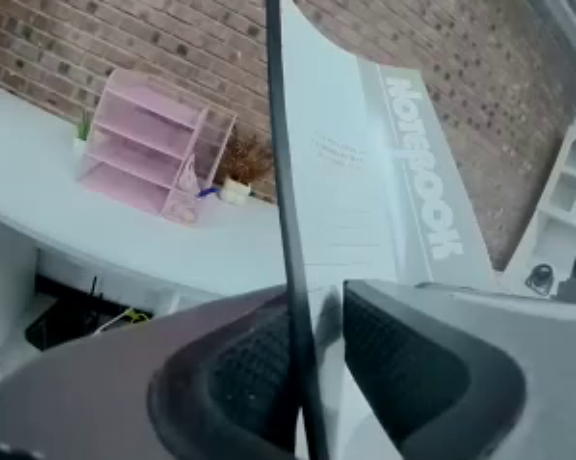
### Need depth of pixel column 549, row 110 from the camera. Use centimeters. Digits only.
141.1

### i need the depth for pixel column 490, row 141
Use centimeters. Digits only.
136.7

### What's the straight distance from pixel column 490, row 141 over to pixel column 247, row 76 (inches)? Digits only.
54.5

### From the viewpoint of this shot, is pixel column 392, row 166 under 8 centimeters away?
no

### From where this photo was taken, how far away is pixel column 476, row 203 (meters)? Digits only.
1.548

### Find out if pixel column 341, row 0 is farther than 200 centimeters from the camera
no

